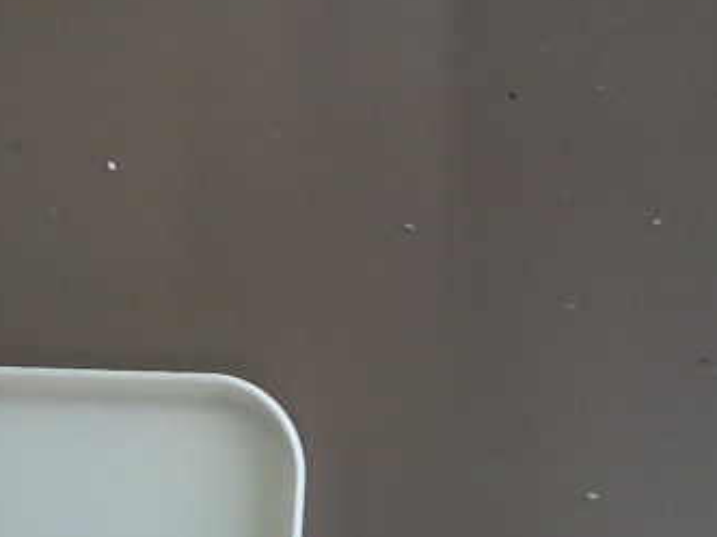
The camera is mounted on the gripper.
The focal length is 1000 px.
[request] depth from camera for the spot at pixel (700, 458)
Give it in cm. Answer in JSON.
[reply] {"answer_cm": 33.0}
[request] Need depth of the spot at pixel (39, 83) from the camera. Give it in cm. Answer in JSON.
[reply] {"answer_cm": 38.3}
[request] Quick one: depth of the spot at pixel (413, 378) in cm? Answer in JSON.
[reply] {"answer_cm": 34.7}
